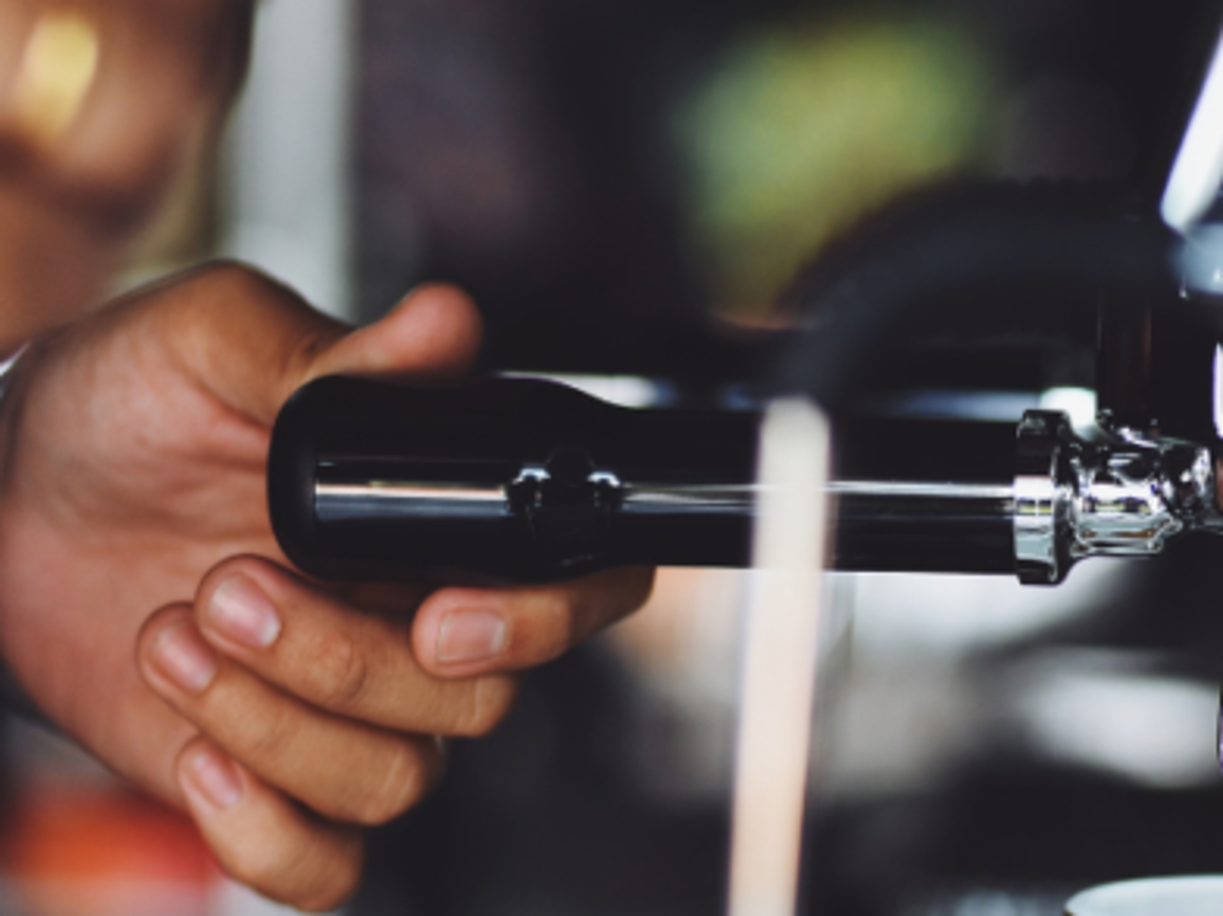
Would the portafilter black handle at pixel (608, 483) go between two walls 3.8 centimeters apart? Write 1 for yes and 0 for no. 1
How long is the portafilter black handle at pixel (608, 483) from one end to the other? Reply in plain English. Physically, the portafilter black handle at pixel (608, 483) is about 12.8 centimeters in length.
Range to the portafilter black handle at pixel (608, 483)? Reply in plain English. In this image, the depth of the portafilter black handle at pixel (608, 483) is roughly 50.4 centimeters.
